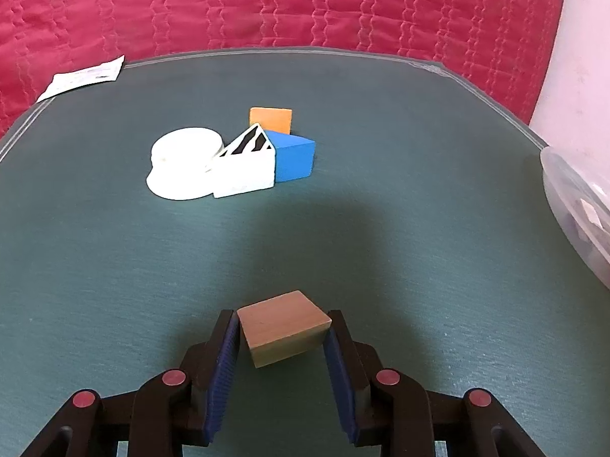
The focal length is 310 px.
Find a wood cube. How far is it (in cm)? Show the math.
Pixel: (285, 327)
Edges: (246, 339), (324, 312)
Apparent span = √((324 - 246)² + (339 - 312)²) = 83 px
True span ≈ 3.0 cm
Distance from the camera = focal length · true span / apparent span = 310 · 3.0 / 83 = 11.2 cm
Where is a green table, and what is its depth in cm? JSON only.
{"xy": [80, 276], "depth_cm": 15.2}
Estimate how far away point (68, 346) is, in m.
0.123
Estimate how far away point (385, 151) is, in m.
0.255
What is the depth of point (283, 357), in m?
0.109
